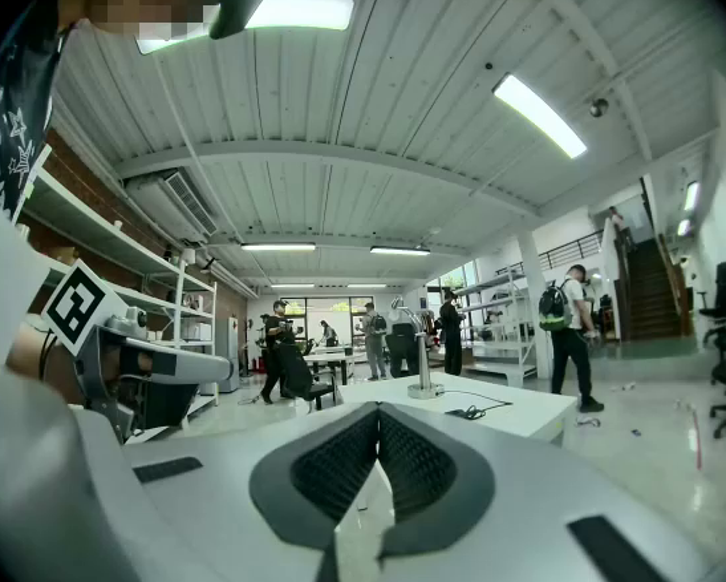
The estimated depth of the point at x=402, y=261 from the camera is 477.6 centimeters.
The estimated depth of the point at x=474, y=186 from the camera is 218.5 centimeters.
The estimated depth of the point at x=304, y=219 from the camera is 313.1 centimeters.
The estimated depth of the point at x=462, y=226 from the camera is 337.0 centimeters.
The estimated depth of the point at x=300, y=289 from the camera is 486.4 centimeters.
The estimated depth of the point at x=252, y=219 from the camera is 296.0 centimeters.
